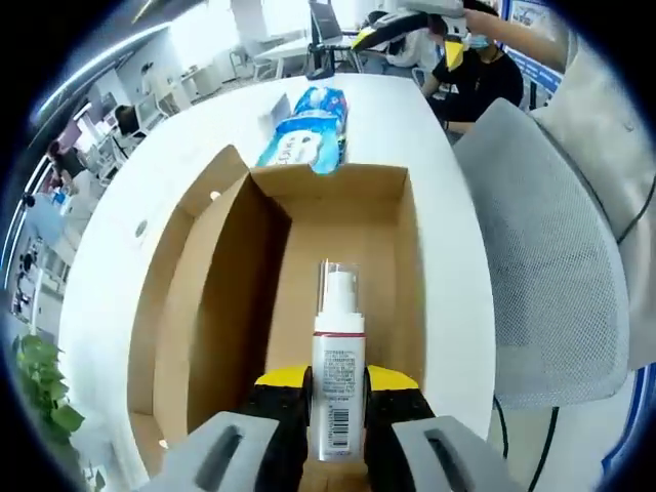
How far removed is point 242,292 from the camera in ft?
0.619

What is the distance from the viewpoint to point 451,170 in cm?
29.3

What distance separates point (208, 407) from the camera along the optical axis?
122 mm

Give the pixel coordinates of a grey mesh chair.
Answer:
(559, 256)

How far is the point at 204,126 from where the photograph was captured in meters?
0.443

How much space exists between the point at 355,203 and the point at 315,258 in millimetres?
75

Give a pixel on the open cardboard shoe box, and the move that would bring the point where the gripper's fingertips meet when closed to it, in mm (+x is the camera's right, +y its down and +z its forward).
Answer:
[195, 308], offset (-107, -19, 13)

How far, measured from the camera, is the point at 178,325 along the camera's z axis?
15.2 centimetres

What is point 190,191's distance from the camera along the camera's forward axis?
22.1 centimetres

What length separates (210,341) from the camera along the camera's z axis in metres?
0.142

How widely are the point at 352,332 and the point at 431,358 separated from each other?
0.136 m

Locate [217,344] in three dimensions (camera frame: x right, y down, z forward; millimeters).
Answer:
(-99, 64, 149)

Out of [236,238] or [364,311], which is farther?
[364,311]

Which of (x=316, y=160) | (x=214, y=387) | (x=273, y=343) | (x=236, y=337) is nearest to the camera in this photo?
(x=214, y=387)

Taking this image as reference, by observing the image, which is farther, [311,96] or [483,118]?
[311,96]

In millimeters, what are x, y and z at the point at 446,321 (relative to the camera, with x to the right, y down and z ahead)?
(115, 58, 205)

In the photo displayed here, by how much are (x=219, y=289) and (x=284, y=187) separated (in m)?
0.117

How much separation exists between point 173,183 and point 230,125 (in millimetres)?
210

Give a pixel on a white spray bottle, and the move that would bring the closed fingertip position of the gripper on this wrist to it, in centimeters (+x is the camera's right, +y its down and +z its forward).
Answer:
(336, 381), offset (0.2, 0.6, -2.9)

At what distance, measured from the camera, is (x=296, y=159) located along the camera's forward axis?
261 millimetres
